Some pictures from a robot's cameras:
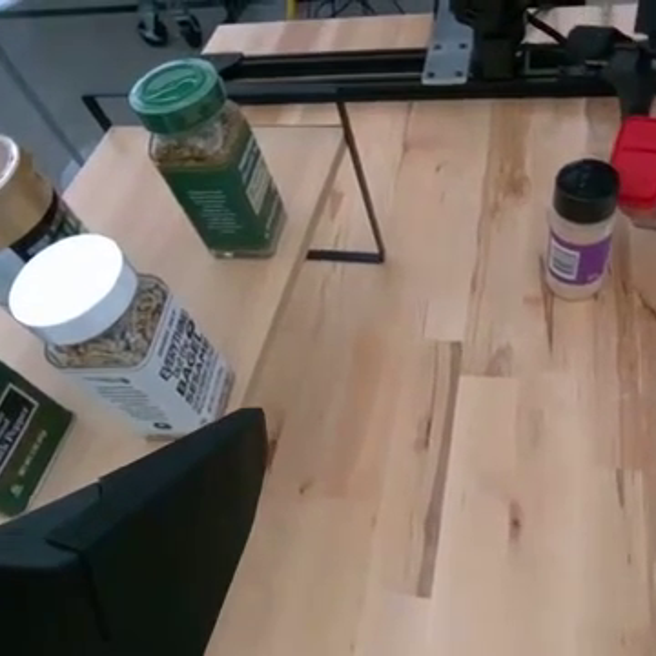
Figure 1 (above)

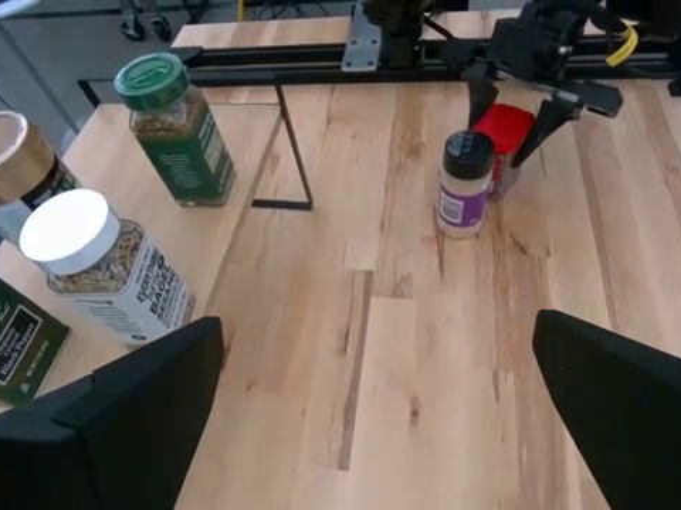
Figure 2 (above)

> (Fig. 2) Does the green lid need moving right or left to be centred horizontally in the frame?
Right
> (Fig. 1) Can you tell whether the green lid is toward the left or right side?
Left
